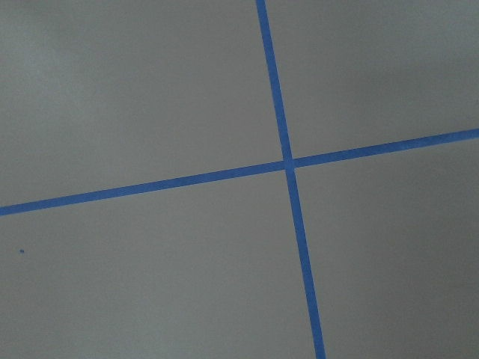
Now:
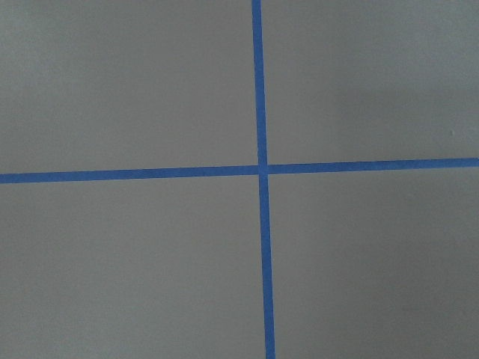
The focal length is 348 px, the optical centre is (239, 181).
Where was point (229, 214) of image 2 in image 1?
[261, 211]
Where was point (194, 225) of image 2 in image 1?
[230, 225]
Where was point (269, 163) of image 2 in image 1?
[293, 157]
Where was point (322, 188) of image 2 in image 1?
[350, 175]
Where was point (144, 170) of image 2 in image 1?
[176, 179]
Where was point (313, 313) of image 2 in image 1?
[356, 299]
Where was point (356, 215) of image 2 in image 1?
[388, 197]
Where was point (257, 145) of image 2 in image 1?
[280, 141]
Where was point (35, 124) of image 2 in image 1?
[74, 150]
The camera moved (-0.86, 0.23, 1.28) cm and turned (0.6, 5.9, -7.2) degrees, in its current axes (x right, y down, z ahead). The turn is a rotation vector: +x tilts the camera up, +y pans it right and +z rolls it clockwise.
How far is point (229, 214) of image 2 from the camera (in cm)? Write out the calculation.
Same point in image 1: (261, 211)
Lens distortion: small
Corrected for the turn = (261, 211) rotated by (-0.6, -5.9, 7.2) degrees = (221, 215)
Disparity in x = 221 - 229 = -8 px, too small to triangulate
Depth by eye ≈ 36.4 cm
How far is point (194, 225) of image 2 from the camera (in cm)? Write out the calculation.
Same point in image 1: (230, 225)
Lens distortion: small
Corrected for the turn = (230, 225) rotated by (-0.6, -5.9, 7.2) degrees = (188, 225)
Disparity in x = 188 - 194 = -6 px, too small to triangulate
Depth by eye ≈ 36.3 cm
